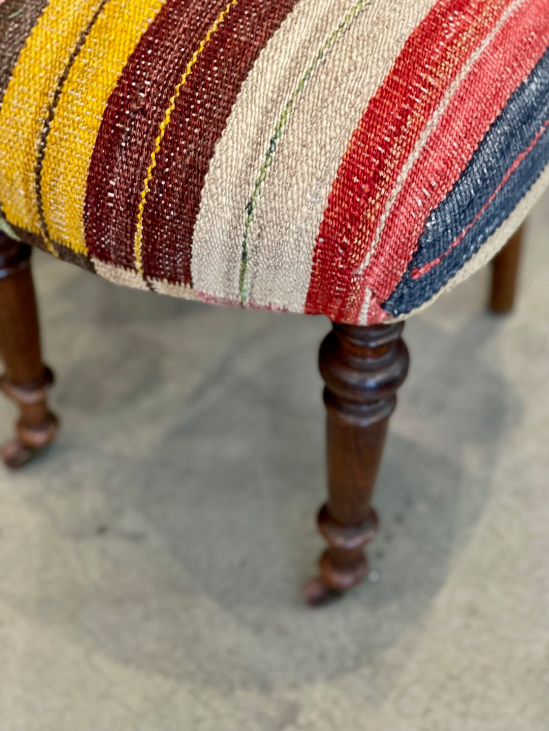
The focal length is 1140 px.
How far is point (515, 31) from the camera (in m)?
0.912
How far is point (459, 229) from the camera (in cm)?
89.8
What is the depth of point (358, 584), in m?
1.256
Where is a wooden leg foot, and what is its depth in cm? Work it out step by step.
Pixel: (354, 446)
Endpoints: (334, 597), (369, 327)
Apparent size = sqrt((369 - 334)^2 + (597 - 327)^2) = 272 px
Actual size ≈ 25.0 cm
Depth = focal length * actual size / apparent size = 1140 * 25.0 / 272 = 104.8 cm
